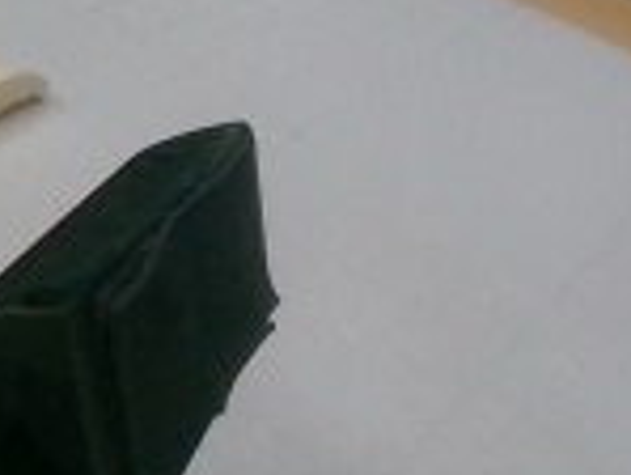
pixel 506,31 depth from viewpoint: 41 cm.
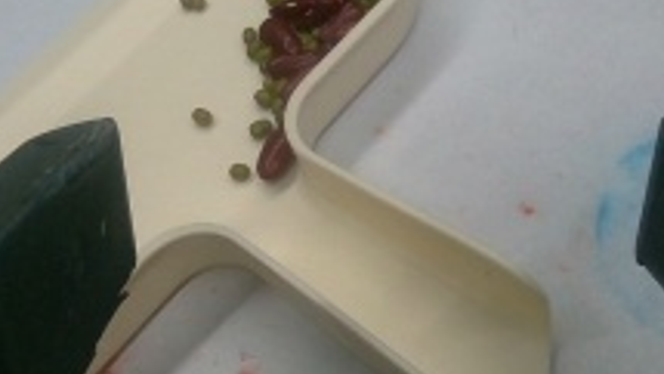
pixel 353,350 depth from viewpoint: 14 cm.
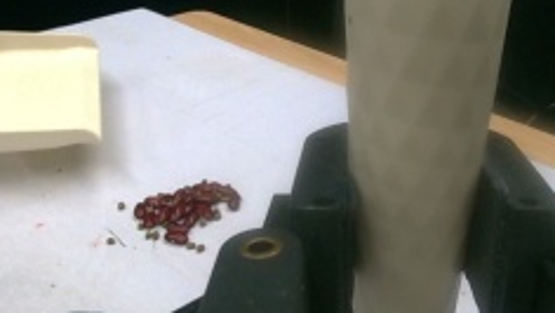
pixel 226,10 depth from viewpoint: 157 cm.
